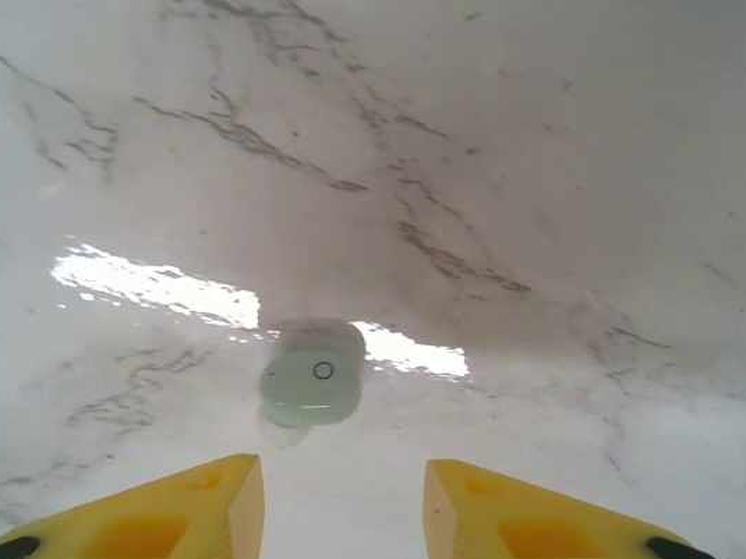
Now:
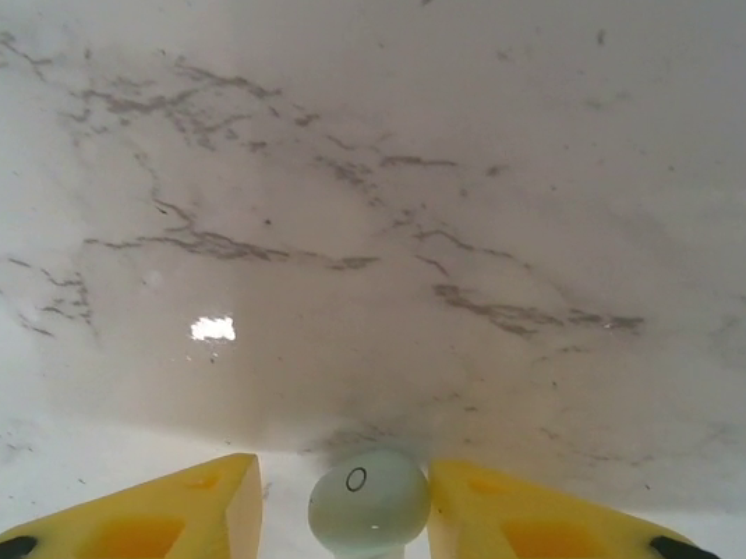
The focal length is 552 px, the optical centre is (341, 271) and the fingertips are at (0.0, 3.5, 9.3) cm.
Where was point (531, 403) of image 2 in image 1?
[436, 332]
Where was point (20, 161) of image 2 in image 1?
[105, 12]
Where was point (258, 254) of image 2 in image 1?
[277, 156]
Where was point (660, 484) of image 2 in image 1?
[504, 416]
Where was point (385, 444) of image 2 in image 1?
[318, 339]
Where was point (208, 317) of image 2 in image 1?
[215, 196]
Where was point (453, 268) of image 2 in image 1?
[418, 212]
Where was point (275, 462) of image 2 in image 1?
[219, 333]
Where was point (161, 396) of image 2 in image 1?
[144, 251]
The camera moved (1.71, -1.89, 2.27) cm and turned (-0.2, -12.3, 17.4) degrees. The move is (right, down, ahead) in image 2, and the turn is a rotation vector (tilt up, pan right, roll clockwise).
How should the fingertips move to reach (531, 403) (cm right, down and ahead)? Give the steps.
Match in image 1: (436, 332)
Lens distortion: small
Corrected for the turn = (436, 332) rotated by (0.2, 12.3, -17.4) degrees = (578, 282)
Parallax in y = 282 - 403 = -121 px
Pixels from centre = 282 - 271 = 11 px
Depth = (focal length × move down - pixels from centre × move ahead) / parallax = (552 × (-1.89) - 11 × 2.27) / (-121) = (-1043.28 - 24.97) / (-121) = -1068.25 / (-121) = 8.8 cm
Right of the camera = (x - centre x) × depth / focal length = (531 - 341) × 8.8 / 552 = 3.0 cm
Down from the camera = (y - centre y) × depth / focal length = (403 - 271) × 8.8 / 552 = 2.1 cm
Offset = (right, down, depth) - fingertips = (3.0, 2.1, 8.8) - (0.0, 3.5, 9.3) = (3.0, -1.4, -0.5) cm
Between the fingers? maybe
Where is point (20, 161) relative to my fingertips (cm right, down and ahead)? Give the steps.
Match in image 1: (105, 12)
Lens distortion: small
Corrected for the turn = (105, 12) rotated by (0.2, 12.3, -17.4) degrees = (173, 89)
Parallax in x = 173 - 20 = 153 px
Pixels from centre = 173 - 341 = -168 px
Depth = (focal length × move right - pixels from centre × move ahead) / parallax = (552 × 1.71 - (-168) × 2.27) / 153 = (943.92 - (-381.36)) / 153 = 1325.28 / 153 = 8.7 cm
Right of the camera = (x - centre x) × depth / focal length = (20 - 341) × 8.7 / 552 = -5.1 cm
Down from the camera = (y - centre y) × depth / focal length = (161 - 271) × 8.7 / 552 = -1.7 cm
Offset = (right, down, depth) - fingertips = (-5.1, -1.7, 8.7) - (0.0, 3.5, 9.3) = (-5.1, -5.2, -0.6) cm
Between the fingers? no
